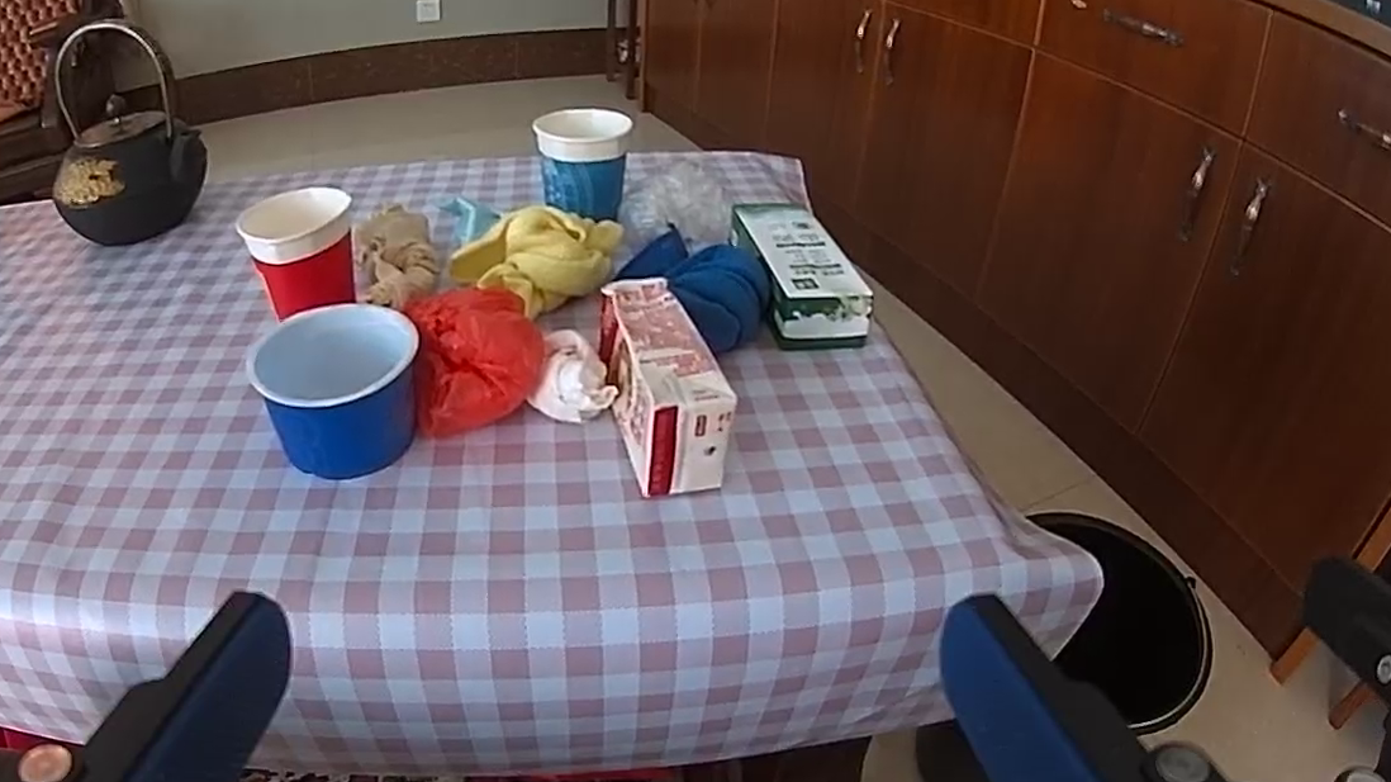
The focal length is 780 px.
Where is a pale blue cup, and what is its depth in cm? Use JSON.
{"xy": [583, 145], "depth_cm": 50.1}
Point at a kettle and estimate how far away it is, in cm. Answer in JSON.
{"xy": [133, 174], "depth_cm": 53.4}
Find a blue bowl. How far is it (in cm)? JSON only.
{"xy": [330, 374], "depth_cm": 37.3}
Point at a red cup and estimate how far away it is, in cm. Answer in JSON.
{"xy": [295, 237], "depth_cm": 38.7}
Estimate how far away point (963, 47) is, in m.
1.10
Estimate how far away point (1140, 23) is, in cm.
76.6
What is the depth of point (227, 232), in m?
0.59
